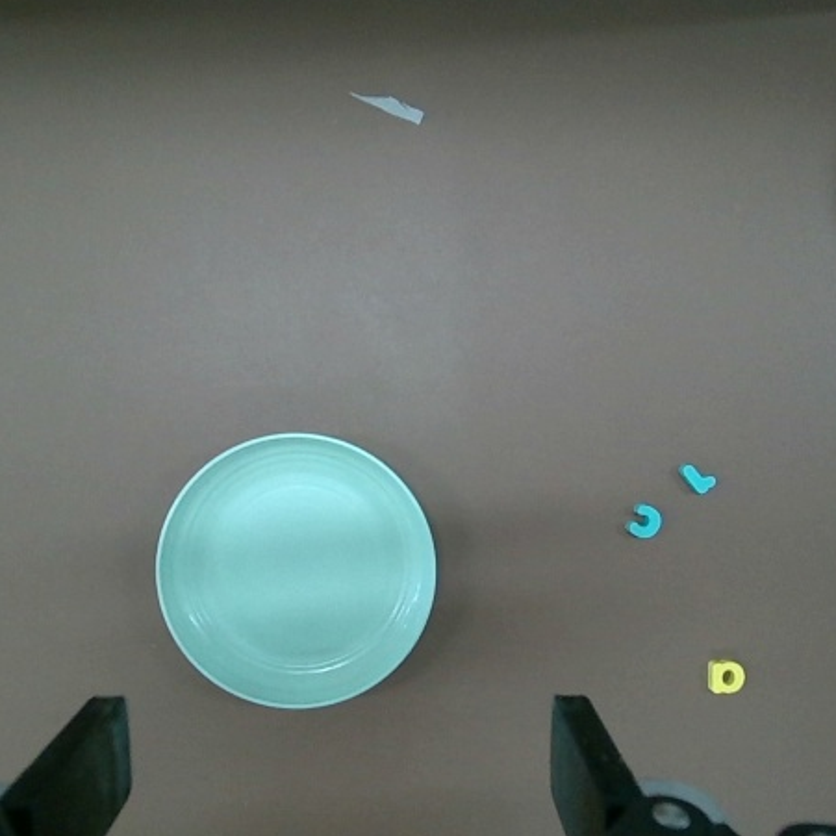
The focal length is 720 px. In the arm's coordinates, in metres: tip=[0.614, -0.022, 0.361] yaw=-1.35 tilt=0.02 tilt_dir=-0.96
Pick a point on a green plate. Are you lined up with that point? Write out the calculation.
Green plate: at (297, 551)
Going straight down, the gripper lands at: (363, 486)
Error right in the image ≈ -0.050 m
Error up in the image ≈ -0.047 m
Image right, in the arm's axes = (cos(yaw), sin(yaw)) = (cos(-1.35), sin(-1.35)) = (0.219, -0.976)
Image up, in the arm's axes = (-sin(yaw), cos(yaw)) = (0.976, 0.219)
Move = error right × image right + error up × image up = -0.050 × (0.219, -0.976) + (-0.047) × (0.976, 0.219) = (-0.057, 0.039) m
Target = tip + move = (0.614, -0.022) + (-0.057, 0.039) = (0.557, 0.017) m
Distance to move = √((-0.057)² + 0.039²) = 0.069 m
Lined up (within 0.02 m)? 0.069 ≥ 0.02, so no
